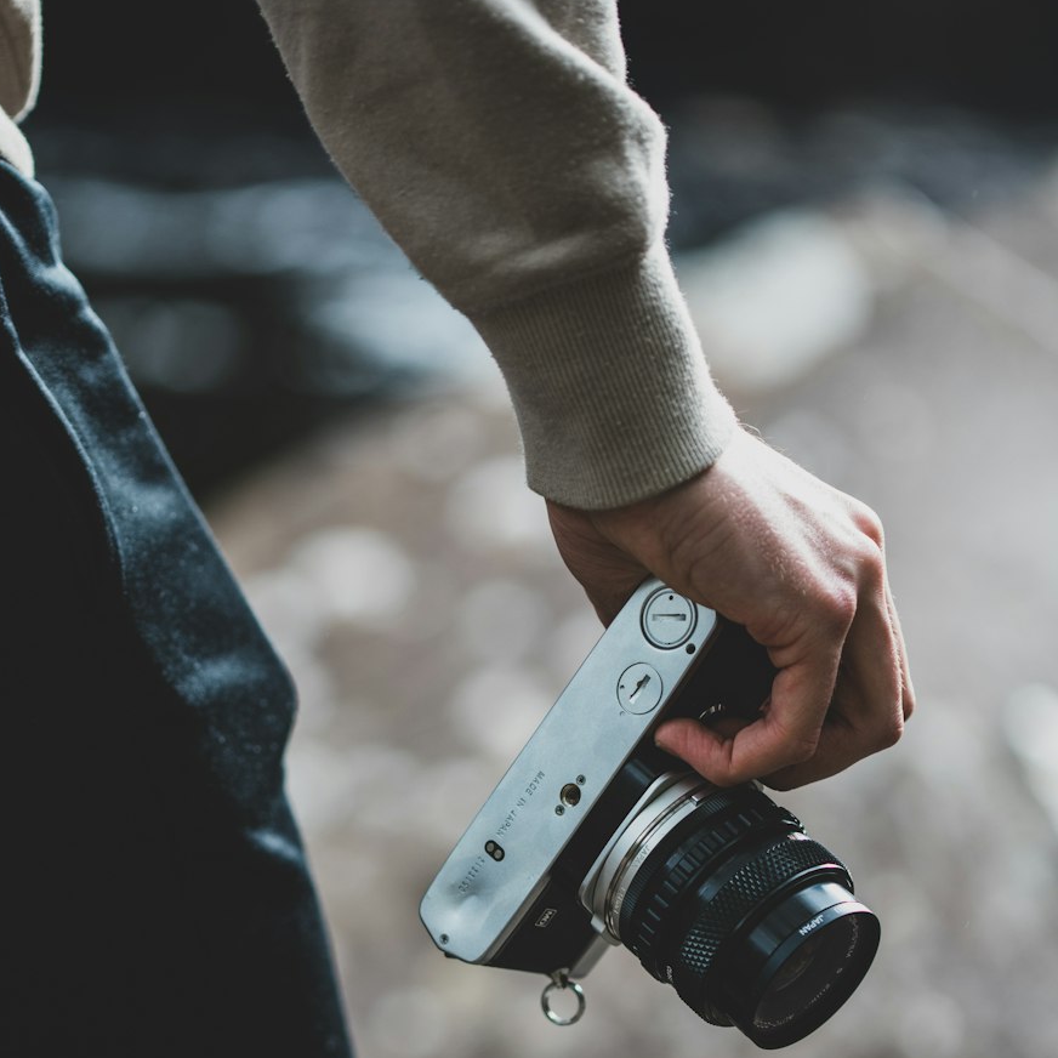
Input: For a 4cm opening, is the lens barrel at (749, 919) narrow enough?
Output: No.
Input: camera to the lens barrel at (749, 919) distance pls
Use cm.
Output: Somewhere near 61.7cm.
